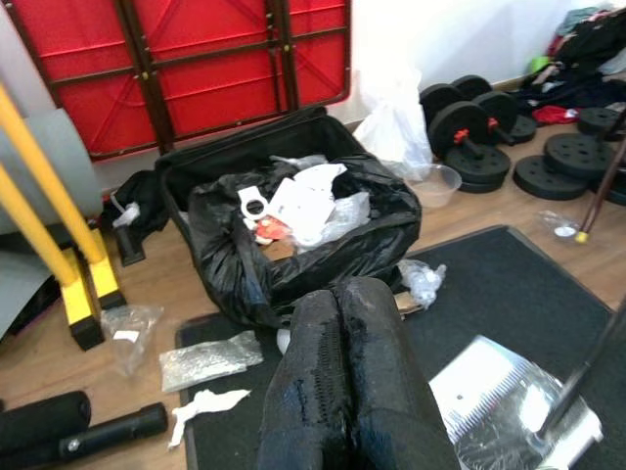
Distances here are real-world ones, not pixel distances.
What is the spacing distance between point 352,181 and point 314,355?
2.955 feet

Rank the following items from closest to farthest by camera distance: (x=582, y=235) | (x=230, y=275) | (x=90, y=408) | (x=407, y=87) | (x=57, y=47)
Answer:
(x=90, y=408) → (x=230, y=275) → (x=57, y=47) → (x=582, y=235) → (x=407, y=87)

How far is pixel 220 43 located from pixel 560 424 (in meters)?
1.17

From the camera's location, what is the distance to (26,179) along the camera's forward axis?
0.85 meters

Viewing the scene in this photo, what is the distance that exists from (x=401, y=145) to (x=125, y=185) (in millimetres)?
882

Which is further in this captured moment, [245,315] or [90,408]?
[245,315]

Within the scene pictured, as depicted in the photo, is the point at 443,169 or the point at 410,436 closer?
the point at 410,436

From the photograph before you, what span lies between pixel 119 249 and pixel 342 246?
68.4 cm

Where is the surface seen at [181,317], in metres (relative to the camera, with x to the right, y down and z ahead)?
(-0.334, 0.199, 0.950)

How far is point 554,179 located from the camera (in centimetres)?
124.2

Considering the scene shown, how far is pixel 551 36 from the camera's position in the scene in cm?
171.9

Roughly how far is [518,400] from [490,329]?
6.64 inches

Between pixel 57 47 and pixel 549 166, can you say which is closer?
pixel 57 47

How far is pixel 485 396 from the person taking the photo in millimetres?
765

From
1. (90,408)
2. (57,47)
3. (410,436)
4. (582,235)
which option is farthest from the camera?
(582,235)

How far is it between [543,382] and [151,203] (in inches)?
43.43

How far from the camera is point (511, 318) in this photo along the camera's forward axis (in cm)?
90.2

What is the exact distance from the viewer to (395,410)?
0.06 meters

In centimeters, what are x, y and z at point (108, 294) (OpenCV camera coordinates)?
(-51.2, 14.3, 94.8)

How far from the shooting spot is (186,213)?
82.4cm

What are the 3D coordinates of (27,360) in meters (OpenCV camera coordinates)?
(-0.665, 0.286, 0.891)

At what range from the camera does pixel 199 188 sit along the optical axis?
2.989 feet

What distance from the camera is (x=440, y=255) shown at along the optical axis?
3.478 feet
